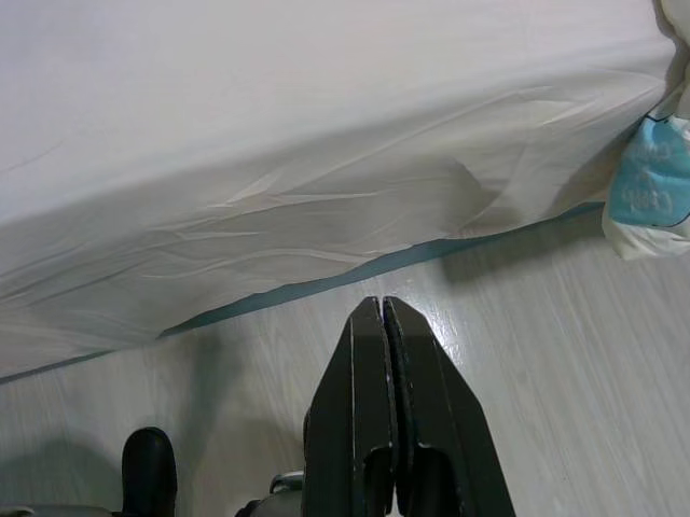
**Work out how far point 321,54 is from the camera's viewpoint.
Options: 13 centimeters | 27 centimeters**
27 centimeters

**If you measured from the camera, would point 263,137 or the floor @ 561,367 be closer?
Options: point 263,137 | the floor @ 561,367**
point 263,137

**Under 130 centimeters from the camera, point 101,441?
Options: No | Yes**
Yes

**Has point 214,129 got more than 40 centimeters of space between it and the camera?
Options: Yes | No**
No

**I'm wondering how far point 263,137 is from the floor @ 561,367.
Options: 15 centimeters | 60 centimeters | 30 centimeters**
60 centimeters

**What's the distance to point 441,44 from the camera position?
Options: 43 centimeters | 28 centimeters**
28 centimeters

**Point 266,389 is how far from the camera?
Options: 7 centimeters | 64 centimeters | 31 centimeters | 15 centimeters**
64 centimeters

